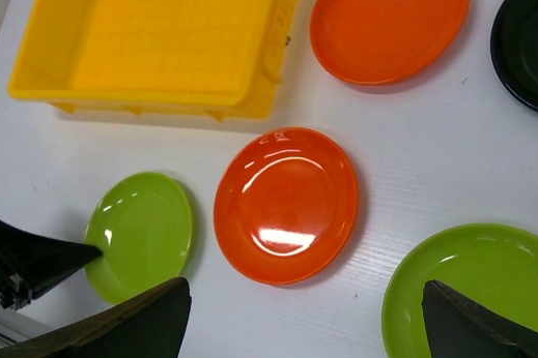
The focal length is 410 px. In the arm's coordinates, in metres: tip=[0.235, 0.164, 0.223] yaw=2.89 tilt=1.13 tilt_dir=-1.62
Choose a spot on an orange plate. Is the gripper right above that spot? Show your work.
Orange plate: at (286, 204)
Going straight down, the gripper lands at: (415, 309)
Offset right in the image ≈ -0.117 m
Offset up in the image ≈ 0.102 m
Image right, in the arm's axes = (cos(yaw), sin(yaw)) = (cos(2.89), sin(2.89)) = (-0.969, 0.249)
Image up, in the arm's axes = (-sin(yaw), cos(yaw)) = (-0.249, -0.969)
Move = offset right × image right + offset up × image up = -0.117 × (-0.969, 0.249) + 0.102 × (-0.249, -0.969) = (0.088, -0.128) m
Target = tip + move = (0.235, 0.164) + (0.088, -0.128) = (0.323, 0.036) m
Distance to move = √(0.088² + (-0.128)²) = 0.155 m
Lined up (within 0.02 m)? 0.155 ≥ 0.02, so no
